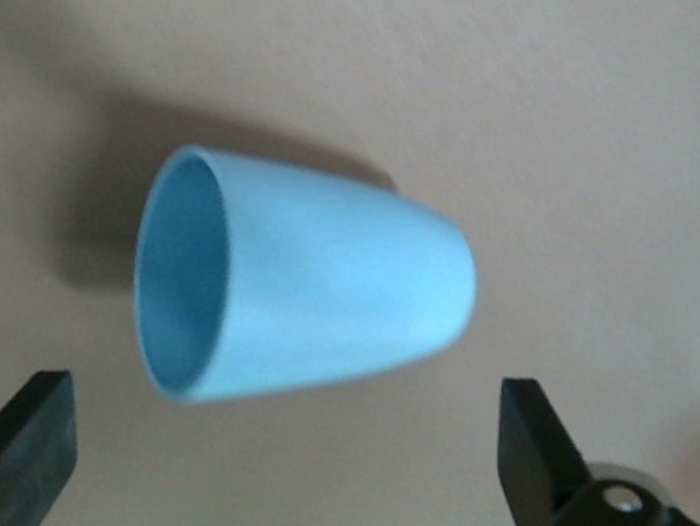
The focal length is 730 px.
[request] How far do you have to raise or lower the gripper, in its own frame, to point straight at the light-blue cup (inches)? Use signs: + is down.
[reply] -0.9
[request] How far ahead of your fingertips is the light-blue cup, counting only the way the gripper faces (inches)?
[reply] 1.9
